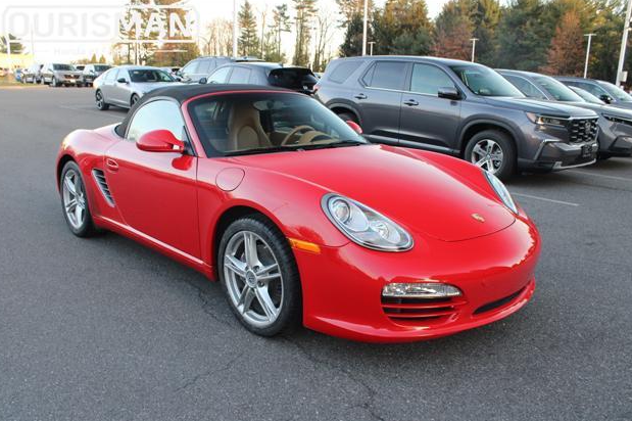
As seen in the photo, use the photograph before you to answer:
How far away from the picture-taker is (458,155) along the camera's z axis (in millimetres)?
8955

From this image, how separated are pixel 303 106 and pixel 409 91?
206 inches

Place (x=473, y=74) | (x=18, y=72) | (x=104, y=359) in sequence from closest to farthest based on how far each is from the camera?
(x=104, y=359), (x=473, y=74), (x=18, y=72)

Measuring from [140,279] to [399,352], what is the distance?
209cm

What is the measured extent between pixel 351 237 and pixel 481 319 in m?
0.81

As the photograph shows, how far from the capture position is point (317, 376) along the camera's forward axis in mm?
2843

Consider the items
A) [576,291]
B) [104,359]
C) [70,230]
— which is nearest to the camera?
[104,359]

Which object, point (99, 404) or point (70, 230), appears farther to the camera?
point (70, 230)

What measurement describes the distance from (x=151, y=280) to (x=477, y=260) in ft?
7.95

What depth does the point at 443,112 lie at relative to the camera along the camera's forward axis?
8839 mm

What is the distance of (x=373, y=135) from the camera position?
31.9ft

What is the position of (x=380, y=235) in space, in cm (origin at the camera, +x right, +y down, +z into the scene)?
(33, 13, 287)

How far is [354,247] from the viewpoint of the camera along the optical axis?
9.12 feet

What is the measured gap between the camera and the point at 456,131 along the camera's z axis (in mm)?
8745

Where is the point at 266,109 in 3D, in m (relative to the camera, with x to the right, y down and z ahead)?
(-0.37, -0.76, 4.19)

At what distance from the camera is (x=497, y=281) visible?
2.89 metres

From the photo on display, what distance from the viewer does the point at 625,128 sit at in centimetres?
1013

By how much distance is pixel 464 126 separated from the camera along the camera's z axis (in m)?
8.65

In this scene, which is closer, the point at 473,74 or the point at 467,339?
the point at 467,339

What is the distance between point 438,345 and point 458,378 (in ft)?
1.10

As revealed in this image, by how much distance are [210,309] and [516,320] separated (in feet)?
6.42

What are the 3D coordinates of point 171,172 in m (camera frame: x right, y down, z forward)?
(-0.99, -0.26, 3.80)
